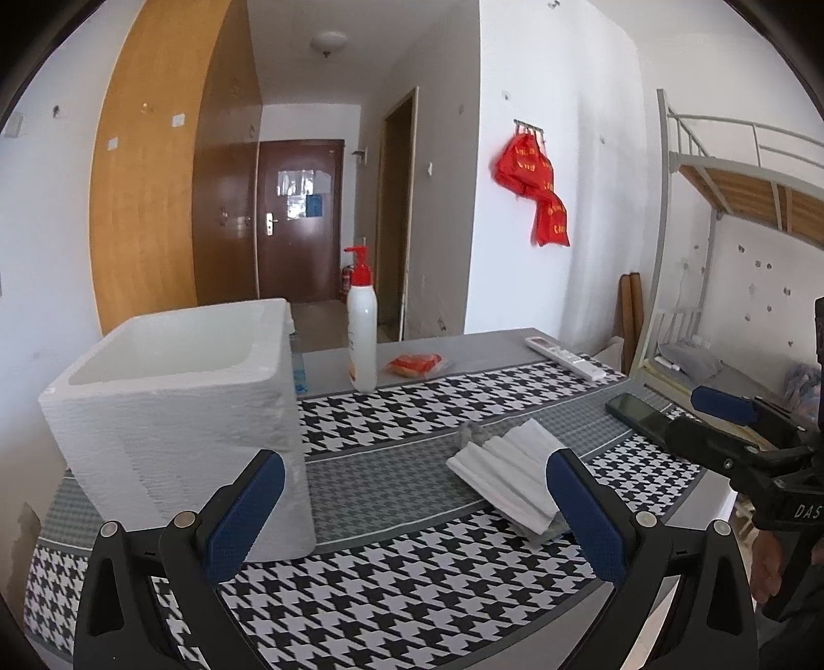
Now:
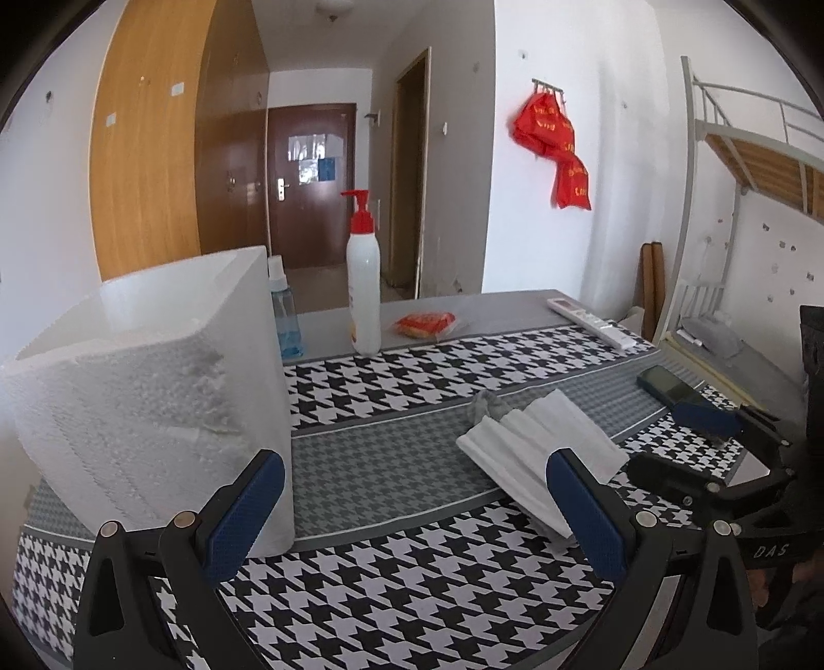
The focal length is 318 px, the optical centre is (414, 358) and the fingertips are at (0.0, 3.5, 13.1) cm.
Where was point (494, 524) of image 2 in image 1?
[480, 528]
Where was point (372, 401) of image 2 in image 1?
[372, 431]
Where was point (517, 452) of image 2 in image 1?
[498, 470]
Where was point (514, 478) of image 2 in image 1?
[496, 490]
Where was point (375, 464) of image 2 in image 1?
[378, 483]
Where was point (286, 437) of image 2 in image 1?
[301, 462]
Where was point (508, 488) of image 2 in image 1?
[491, 499]
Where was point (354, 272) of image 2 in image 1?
[354, 319]
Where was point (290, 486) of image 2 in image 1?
[307, 501]
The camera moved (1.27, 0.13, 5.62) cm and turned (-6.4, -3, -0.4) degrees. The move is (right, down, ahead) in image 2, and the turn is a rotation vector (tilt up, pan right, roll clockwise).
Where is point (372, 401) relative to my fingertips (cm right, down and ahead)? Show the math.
Same point in image 1: (372, 431)
Lens distortion: small
With the camera's turn undone = (372, 431) rotated by (6.4, 3, 0.4) degrees = (389, 394)
Parallax in x = 389 - 372 = 17 px
Pixels from centre = 389 - 414 = -25 px
Depth = (focal length * move right - pixels from centre * move ahead) / parallax = (318 * 1.27 - (-25) * 5.62) / 17 = (403.86 - (-140.5)) / 17 = 544.36 / 17 = 32.0 cm
Right of the camera = (x - centre x) * depth / focal length = (372 - 414) * 32.0 / 318 = -4.2 cm
Down from the camera = (y - centre y) * depth / focal length = (401 - 358) * 32.0 / 318 = 4.3 cm
Offset = (right, down, depth) - fingertips = (-4.2, 4.3, 32.0) - (0.0, 3.5, 13.1) = (-4.2, 0.8, 18.9) cm
Between the fingers? no
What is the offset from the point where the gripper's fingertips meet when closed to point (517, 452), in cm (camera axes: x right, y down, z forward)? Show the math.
Same point in image 1: (498, 470)
Lens distortion: too large to triangulate
Estimated depth ~ 23.1 cm
Right of the camera ~ 8.1 cm
Down from the camera ~ 7.3 cm
Offset = (right, down, depth) - fingertips = (8.1, 7.3, 23.1) - (0.0, 3.5, 13.1) = (8.1, 3.8, 10.0) cm
Between the fingers? no
